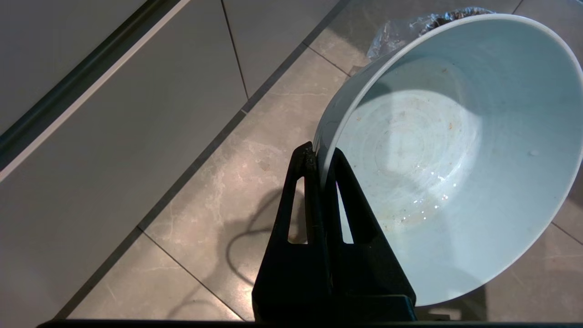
[INFO] the point at (246, 236) distance from viewpoint: 66.2 cm
[INFO] the point at (346, 53) depth beyond the point at (46, 311): 28.9 cm
[INFO] lens-to-point at (537, 299) distance: 64.0 cm
